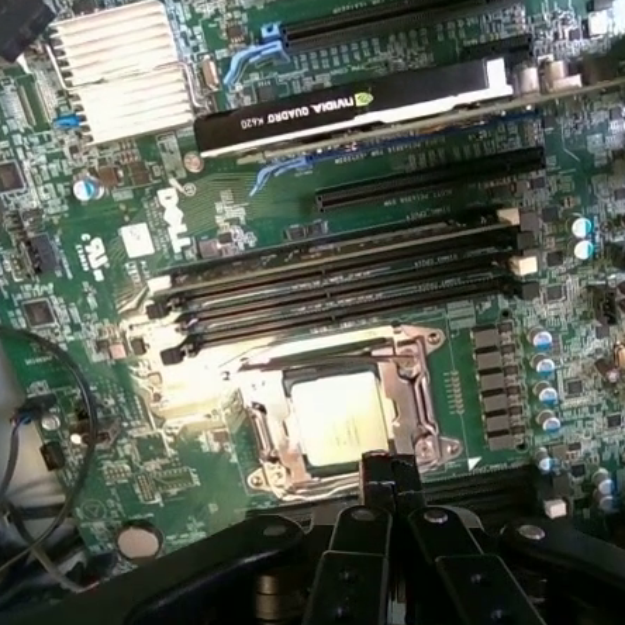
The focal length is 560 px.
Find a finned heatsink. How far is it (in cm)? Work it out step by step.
Position in the image: (118, 66)
Edges: (106, 10), (137, 135)
Size in the image = √((137 - 106)² + (135 - 10)²) = 129 px
True size ≈ 4.5 cm
Distance from the camera = focal length × true size / size in the image = 560 × 4.5 / 129 = 19.5 cm
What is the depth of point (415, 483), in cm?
13.5
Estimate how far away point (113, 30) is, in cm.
20.1
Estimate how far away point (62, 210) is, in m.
0.23
